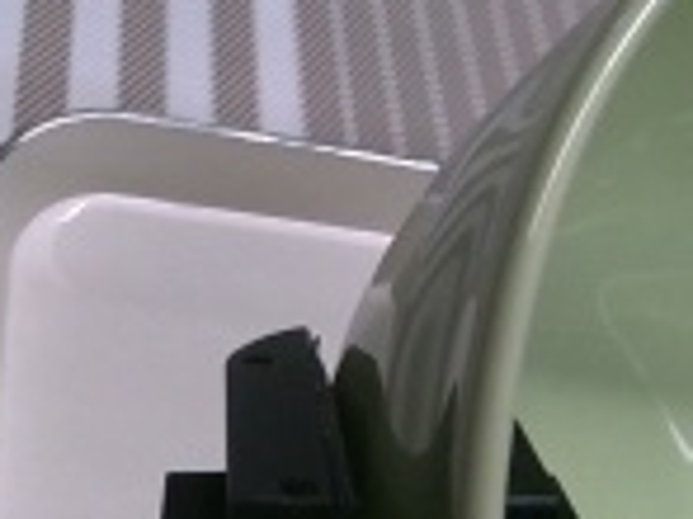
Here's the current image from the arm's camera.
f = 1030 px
1. What's the distance to pixel column 261, row 257 from the camera position (centimetres)? Format: JSON
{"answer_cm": 22.1}
2. How distant is pixel column 58, row 106 from pixel column 624, row 488 (centimetres)? Format: JSON
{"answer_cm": 14.3}
3. How much greater is the camera distance to pixel column 58, row 106 than to pixel column 671, row 96 (centimetres)? Format: JSON
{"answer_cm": 8.1}
4. Is pixel column 624, row 488 out past 40 cm from the camera? Format: JSON
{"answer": false}
